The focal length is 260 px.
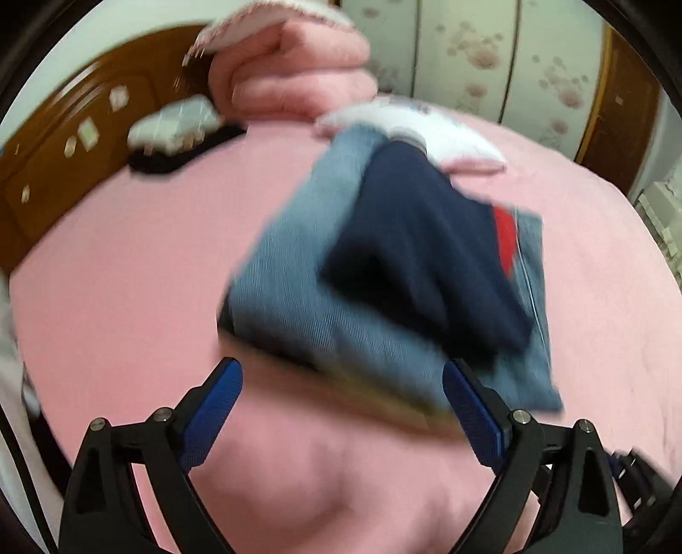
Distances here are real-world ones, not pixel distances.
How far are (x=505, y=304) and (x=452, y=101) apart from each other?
206.1cm

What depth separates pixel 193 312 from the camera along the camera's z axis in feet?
0.964

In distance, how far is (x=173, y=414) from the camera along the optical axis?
0.069 meters

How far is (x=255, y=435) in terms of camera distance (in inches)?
8.39

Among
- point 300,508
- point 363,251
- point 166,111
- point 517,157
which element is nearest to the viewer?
point 363,251

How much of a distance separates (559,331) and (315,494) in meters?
0.384

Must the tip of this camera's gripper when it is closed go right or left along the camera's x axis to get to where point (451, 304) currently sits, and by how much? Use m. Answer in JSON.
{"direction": "right", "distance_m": 0.066}

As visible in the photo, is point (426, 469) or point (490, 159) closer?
point (426, 469)

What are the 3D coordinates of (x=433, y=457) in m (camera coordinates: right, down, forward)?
(0.090, 0.161, 0.203)

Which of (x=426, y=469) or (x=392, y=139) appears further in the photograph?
(x=392, y=139)

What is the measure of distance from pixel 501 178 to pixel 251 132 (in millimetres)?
763

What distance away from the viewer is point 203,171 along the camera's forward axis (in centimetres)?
53.0

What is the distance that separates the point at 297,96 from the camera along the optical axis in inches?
27.24

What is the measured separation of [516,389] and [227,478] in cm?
26.1

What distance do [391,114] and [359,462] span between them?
649 mm

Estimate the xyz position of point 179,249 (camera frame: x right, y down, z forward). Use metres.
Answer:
(-0.257, -0.065, 0.363)

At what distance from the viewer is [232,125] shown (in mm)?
653

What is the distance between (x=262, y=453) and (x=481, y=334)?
8.30 inches

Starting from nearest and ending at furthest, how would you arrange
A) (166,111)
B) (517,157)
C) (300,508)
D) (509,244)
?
(300,508), (509,244), (166,111), (517,157)

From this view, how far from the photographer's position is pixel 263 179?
495 millimetres

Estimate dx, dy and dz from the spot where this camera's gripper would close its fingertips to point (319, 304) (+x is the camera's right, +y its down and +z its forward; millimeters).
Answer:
(-11, -26, 15)

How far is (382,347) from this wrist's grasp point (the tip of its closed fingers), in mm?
34

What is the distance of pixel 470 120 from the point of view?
95.9 cm

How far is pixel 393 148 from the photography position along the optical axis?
0.736ft

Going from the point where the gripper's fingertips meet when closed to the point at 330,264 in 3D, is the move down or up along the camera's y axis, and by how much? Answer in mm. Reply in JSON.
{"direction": "up", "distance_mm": 49}

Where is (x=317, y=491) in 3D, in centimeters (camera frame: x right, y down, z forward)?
(-2.0, 18.1, 18.3)

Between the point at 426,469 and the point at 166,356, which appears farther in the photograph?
the point at 166,356
